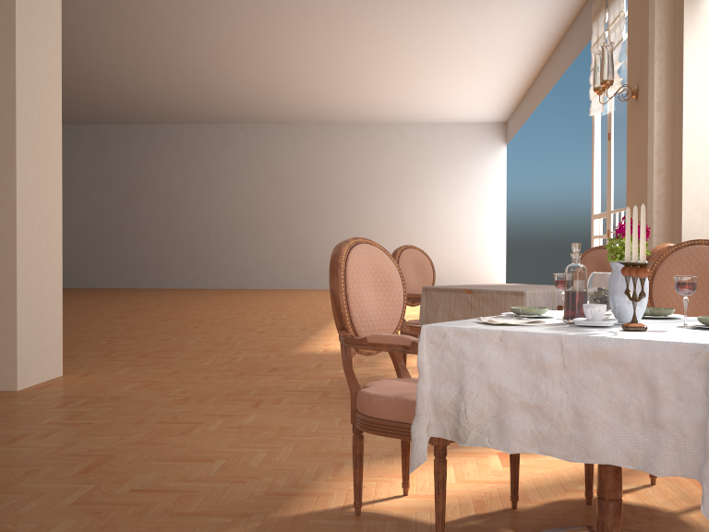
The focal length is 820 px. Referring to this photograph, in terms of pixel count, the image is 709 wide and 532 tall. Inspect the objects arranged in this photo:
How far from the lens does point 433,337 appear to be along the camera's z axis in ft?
7.28

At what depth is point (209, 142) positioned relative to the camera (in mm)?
19973

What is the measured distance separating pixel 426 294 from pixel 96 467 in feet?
7.19

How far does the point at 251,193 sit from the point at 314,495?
1731cm

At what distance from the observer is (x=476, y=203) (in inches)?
767

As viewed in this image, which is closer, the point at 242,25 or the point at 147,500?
the point at 147,500

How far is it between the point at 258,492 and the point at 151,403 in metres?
1.98

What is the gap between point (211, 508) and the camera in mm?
2815

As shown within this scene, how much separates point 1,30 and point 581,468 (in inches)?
170

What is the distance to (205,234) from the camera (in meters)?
20.0

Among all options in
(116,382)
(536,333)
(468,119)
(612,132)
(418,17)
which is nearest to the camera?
(536,333)

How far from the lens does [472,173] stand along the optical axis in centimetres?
1947

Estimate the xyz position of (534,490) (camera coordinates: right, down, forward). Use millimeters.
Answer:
(666, 829, 2999)

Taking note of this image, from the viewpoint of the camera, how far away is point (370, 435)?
393 cm

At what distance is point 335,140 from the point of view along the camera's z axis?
19720 millimetres

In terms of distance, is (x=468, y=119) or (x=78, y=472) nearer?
(x=78, y=472)

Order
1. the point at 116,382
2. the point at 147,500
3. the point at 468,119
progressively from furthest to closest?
the point at 468,119
the point at 116,382
the point at 147,500

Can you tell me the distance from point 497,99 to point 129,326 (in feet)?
31.6

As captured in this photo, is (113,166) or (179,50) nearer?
(179,50)

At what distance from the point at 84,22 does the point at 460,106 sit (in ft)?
27.9

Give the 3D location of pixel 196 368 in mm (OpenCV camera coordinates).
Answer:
(-1200, 774, 6249)

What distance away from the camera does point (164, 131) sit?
65.8ft

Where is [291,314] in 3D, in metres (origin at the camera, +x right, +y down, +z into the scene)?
(-0.90, 0.69, 11.69)
